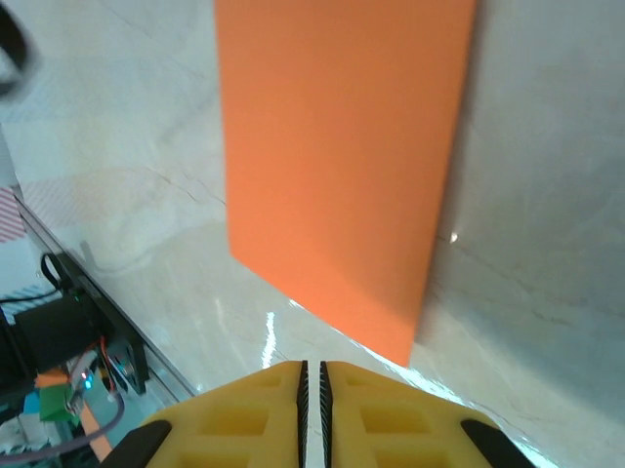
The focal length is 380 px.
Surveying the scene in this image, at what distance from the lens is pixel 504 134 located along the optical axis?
8.1 centimetres

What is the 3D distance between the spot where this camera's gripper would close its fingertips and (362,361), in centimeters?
4.7

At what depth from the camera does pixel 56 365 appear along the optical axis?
0.35 m

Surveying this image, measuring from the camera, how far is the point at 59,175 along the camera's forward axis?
35.1 centimetres

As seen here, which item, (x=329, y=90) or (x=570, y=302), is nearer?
(x=570, y=302)

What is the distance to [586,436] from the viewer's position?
0.290 ft

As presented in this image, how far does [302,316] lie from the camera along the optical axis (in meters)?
0.15

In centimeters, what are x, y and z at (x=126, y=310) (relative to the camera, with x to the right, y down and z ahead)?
(-15.6, 6.5, 32.8)

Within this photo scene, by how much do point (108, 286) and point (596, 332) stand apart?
36.0 cm

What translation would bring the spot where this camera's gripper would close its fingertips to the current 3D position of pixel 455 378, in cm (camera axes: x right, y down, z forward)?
(4.1, 0.6, 1.7)

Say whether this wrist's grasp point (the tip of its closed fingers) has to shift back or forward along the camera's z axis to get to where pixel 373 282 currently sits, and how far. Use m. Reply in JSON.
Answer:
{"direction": "forward", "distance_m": 0.027}

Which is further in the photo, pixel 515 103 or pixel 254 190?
pixel 254 190

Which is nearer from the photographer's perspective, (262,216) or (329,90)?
(329,90)

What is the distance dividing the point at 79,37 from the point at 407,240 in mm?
231

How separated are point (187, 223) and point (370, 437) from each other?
16.1 centimetres

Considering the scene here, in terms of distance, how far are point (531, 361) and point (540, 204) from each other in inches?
1.55

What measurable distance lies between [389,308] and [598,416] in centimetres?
5.5

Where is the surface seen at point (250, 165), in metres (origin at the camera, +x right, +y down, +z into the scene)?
(-0.022, -0.026, 0.144)

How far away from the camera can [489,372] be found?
3.98 inches

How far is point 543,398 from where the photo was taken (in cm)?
9.3

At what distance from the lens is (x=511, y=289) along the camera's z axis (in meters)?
0.09

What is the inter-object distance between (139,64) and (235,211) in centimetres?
9.1

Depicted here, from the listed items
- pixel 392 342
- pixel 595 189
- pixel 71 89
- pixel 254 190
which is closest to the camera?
pixel 595 189

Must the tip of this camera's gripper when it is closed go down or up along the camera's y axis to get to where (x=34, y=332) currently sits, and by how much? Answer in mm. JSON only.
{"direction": "down", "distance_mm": 50}

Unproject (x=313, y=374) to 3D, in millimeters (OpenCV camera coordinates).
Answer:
(3, 58, 159)

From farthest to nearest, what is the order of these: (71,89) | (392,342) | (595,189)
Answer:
(71,89), (392,342), (595,189)

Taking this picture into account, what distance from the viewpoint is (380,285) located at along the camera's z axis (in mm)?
118
